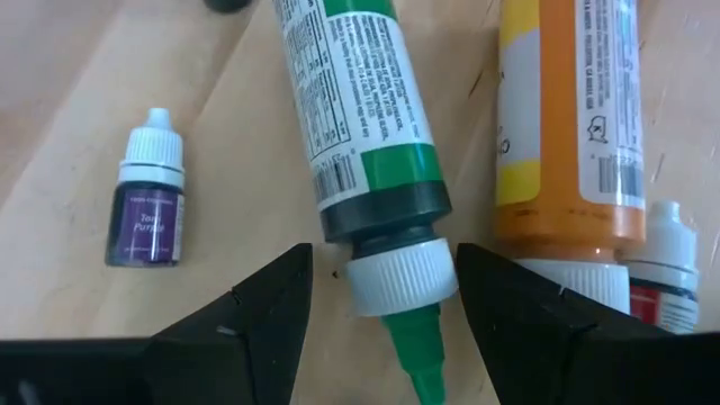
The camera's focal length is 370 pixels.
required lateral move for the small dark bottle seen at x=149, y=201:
left
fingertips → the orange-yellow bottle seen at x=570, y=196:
5.0 centimetres
